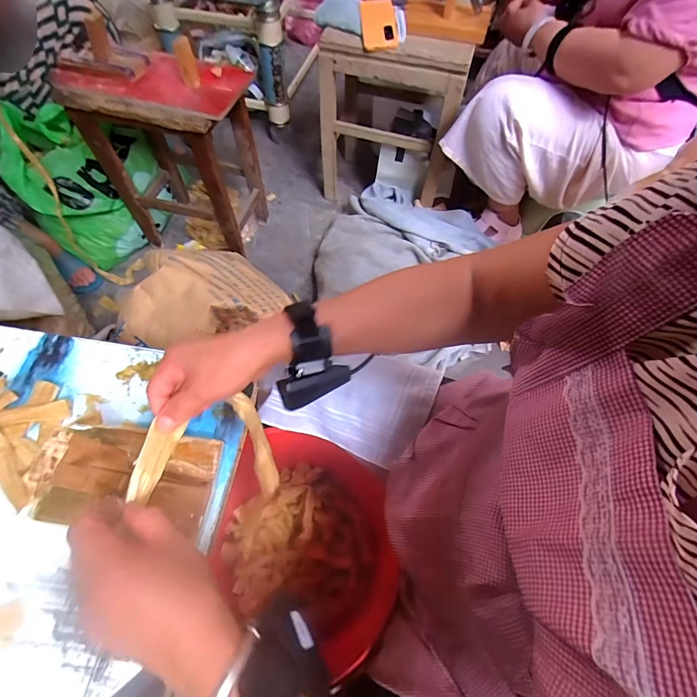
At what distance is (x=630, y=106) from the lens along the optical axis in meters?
0.79

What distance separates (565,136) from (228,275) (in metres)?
0.77

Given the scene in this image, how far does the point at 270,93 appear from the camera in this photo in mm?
1225

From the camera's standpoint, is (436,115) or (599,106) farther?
(436,115)

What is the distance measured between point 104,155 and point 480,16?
3.037 feet

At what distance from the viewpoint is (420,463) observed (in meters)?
0.42

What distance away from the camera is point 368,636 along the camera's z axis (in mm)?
473

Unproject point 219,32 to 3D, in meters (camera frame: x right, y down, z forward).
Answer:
(-0.431, -1.052, 1.239)

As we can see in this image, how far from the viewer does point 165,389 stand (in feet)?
1.08

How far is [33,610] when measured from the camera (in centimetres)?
30.2

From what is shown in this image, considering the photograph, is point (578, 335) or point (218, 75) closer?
point (578, 335)

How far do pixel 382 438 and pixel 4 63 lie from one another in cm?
136.8

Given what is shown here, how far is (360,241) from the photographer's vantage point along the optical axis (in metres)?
0.99

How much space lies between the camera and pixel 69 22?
0.93 metres

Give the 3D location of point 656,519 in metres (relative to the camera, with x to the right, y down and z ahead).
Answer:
(0.148, 0.082, 0.178)

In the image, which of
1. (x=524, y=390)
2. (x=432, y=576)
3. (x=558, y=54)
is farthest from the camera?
(x=558, y=54)

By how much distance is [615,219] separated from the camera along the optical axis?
9.07 inches

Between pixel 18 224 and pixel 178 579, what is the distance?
43.89 inches

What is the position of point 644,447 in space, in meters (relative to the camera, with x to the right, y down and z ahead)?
(0.159, 0.053, 0.200)

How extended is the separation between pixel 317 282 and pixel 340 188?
36.5 centimetres

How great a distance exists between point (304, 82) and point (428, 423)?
62.88 inches

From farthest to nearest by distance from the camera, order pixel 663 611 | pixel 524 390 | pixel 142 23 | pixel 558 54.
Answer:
pixel 142 23 > pixel 558 54 > pixel 524 390 > pixel 663 611

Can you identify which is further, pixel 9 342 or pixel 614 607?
pixel 9 342
